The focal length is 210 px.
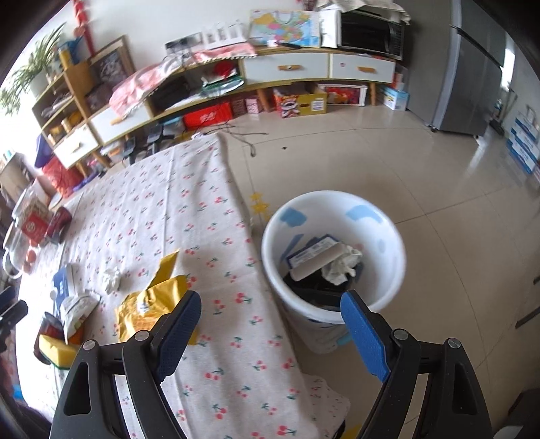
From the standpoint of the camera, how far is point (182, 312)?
0.088m

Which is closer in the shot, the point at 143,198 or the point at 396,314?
the point at 143,198

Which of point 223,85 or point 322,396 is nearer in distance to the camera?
point 322,396

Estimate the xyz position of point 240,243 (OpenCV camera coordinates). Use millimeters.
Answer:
(-38, 7, 256)

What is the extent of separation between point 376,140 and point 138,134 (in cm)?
134.1

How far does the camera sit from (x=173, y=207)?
0.968 feet

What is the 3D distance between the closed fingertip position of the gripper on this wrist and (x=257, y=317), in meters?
0.091

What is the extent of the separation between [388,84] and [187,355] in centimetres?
173.9

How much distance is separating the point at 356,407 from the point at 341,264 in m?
0.378

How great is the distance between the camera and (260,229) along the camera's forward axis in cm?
65.0

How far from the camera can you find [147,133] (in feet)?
3.132

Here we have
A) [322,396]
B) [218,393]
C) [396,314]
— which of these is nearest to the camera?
[218,393]

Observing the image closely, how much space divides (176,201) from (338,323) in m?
0.285

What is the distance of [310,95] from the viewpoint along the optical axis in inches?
36.96

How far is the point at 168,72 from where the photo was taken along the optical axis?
701 mm

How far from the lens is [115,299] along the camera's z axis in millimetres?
223

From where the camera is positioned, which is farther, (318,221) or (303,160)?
(303,160)

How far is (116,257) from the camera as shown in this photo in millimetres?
261

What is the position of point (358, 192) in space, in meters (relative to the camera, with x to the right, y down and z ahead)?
(0.315, -0.164, 0.698)

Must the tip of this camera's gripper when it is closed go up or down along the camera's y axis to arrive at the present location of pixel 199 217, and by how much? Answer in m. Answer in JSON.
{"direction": "up", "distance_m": 0.066}

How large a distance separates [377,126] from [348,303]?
4.019 feet

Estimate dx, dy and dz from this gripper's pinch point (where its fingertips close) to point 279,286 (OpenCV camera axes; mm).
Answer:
(8, 17, 95)

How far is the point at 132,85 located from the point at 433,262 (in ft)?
5.094

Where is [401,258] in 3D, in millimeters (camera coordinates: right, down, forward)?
(169, 26, 232)

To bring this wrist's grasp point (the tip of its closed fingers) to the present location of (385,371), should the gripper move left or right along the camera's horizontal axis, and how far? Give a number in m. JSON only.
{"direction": "right", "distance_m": 0.040}

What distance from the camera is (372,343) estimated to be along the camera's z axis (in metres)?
0.071

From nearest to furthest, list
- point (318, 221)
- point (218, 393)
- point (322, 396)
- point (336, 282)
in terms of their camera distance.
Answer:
point (218, 393) → point (322, 396) → point (336, 282) → point (318, 221)
